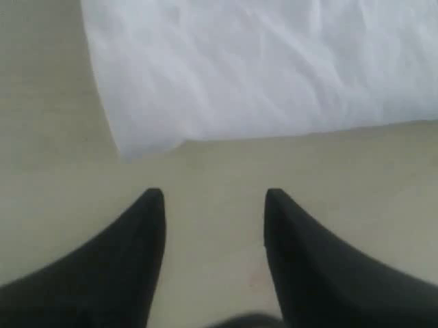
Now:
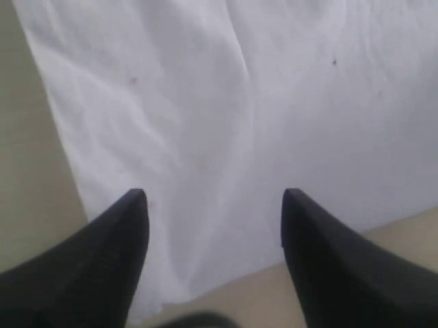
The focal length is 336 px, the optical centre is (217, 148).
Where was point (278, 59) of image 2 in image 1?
out of view
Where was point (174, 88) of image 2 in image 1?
out of view
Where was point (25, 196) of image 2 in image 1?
[17, 76]
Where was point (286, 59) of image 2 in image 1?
out of view
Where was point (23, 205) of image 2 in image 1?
[15, 87]
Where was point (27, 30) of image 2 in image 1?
out of view
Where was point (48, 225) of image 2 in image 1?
[48, 117]
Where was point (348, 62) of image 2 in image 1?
out of view
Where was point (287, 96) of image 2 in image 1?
out of view
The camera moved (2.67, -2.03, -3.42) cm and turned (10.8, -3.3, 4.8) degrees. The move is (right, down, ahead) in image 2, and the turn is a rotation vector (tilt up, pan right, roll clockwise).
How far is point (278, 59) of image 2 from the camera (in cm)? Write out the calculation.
Same point in image 1: out of view, so can't triangulate
Depth by eye ≈ 21.0 cm
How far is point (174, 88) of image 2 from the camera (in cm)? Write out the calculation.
Same point in image 1: out of view, so can't triangulate
Depth by eye ≈ 19.2 cm
